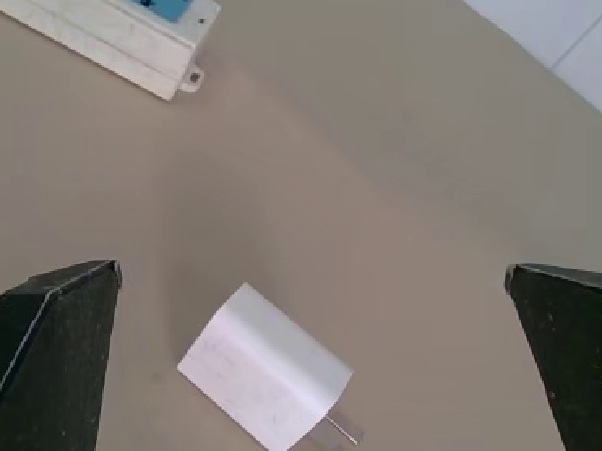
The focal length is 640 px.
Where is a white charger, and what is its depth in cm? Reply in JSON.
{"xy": [265, 370], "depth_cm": 21.5}
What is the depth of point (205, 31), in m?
0.314
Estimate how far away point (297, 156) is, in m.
0.354
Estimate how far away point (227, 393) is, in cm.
22.6
